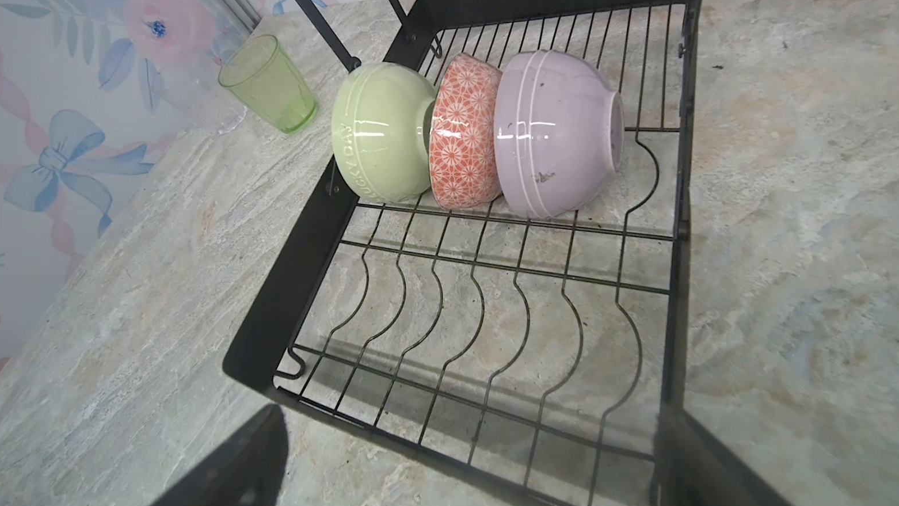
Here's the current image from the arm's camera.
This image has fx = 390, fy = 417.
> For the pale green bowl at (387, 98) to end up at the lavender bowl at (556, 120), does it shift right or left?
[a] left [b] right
b
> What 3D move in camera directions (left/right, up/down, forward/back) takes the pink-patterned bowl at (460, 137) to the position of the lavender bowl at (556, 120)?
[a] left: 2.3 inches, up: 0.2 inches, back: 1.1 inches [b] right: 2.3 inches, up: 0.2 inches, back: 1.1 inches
b
